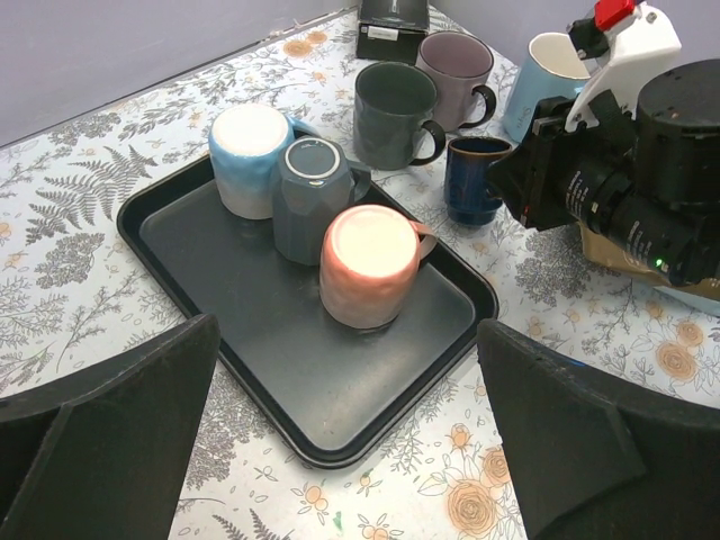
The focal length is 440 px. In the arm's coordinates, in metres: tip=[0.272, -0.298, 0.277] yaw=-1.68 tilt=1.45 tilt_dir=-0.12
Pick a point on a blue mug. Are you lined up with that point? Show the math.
Blue mug: pixel (251, 134)
Spot straight below the gripper: (317, 456)
Offset right in the picture ≈ -0.080 m
Offset up in the picture ≈ 0.270 m
Picture right, in the arm's axes = (cos(yaw), sin(yaw)) = (cos(-1.68), sin(-1.68)) = (-0.109, -0.994)
Picture up, in the arm's axes = (-sin(yaw), cos(yaw)) = (0.994, -0.109)
Move = offset right · picture right + offset up · picture up = -0.080 · (-0.109, -0.994) + 0.270 · (0.994, -0.109) = (0.277, 0.050) m
Target = tip + move = (0.272, -0.298) + (0.277, 0.050) = (0.549, -0.248) m
Length of the move = √(0.277² + 0.050²) = 0.281 m
Lined up (within 0.02 m)? 0.281 ≥ 0.02, so no
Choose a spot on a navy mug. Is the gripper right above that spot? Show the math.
Navy mug: pixel (470, 154)
Spot straight below the gripper: (317, 456)
Offset right in the picture ≈ 0.131 m
Offset up in the picture ≈ 0.264 m
Picture right, in the arm's axes = (cos(yaw), sin(yaw)) = (cos(-1.68), sin(-1.68)) = (-0.109, -0.994)
Picture up, in the arm's axes = (-sin(yaw), cos(yaw)) = (0.994, -0.109)
Move = offset right · picture right + offset up · picture up = 0.131 · (-0.109, -0.994) + 0.264 · (0.994, -0.109) = (0.248, -0.159) m
Target = tip + move = (0.272, -0.298) + (0.248, -0.159) = (0.520, -0.457) m
Length of the move = √(0.248² + (-0.159)²) = 0.295 m
Lined up (within 0.02 m)? 0.295 ≥ 0.02, so no
